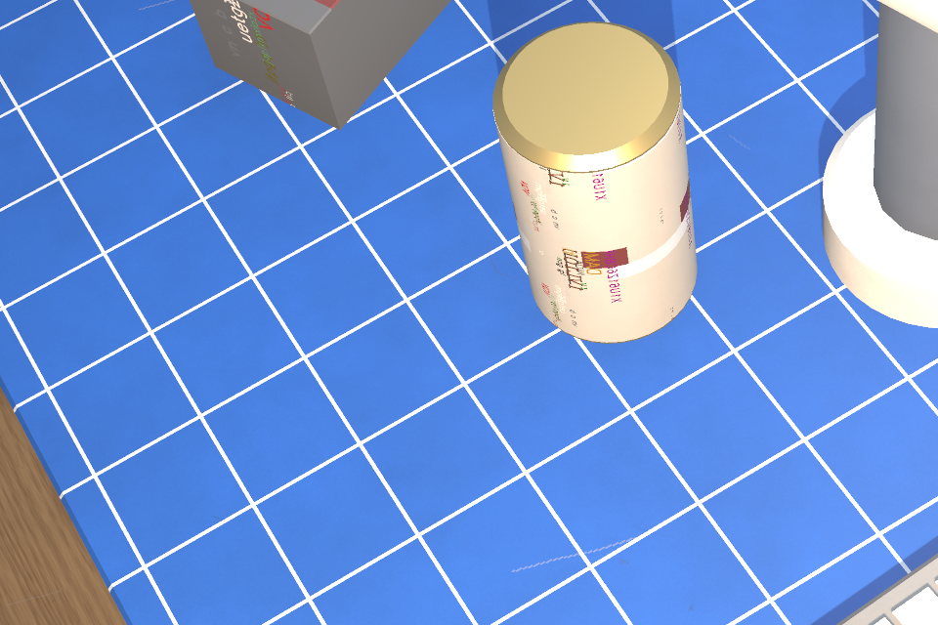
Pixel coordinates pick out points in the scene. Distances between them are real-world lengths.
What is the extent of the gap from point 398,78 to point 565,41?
0.563ft

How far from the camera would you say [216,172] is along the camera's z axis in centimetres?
89.8

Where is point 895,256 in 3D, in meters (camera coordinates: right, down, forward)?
(0.158, -0.021, 0.788)

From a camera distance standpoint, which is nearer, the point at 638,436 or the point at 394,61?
the point at 638,436

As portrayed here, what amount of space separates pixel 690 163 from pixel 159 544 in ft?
0.860

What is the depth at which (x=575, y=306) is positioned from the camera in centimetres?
80.3

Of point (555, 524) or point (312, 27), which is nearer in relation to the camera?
point (555, 524)

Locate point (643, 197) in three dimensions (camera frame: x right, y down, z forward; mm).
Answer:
(61, -40, 747)

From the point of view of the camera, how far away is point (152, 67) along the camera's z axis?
933 millimetres

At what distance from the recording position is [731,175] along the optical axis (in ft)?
2.821

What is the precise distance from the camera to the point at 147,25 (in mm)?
947

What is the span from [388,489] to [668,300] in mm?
129

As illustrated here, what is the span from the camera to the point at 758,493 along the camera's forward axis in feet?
2.569

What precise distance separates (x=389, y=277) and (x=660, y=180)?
0.152 meters

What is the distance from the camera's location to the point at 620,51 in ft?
2.447

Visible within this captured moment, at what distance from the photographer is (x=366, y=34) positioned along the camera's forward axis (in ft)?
2.895

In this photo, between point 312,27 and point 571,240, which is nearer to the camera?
point 571,240
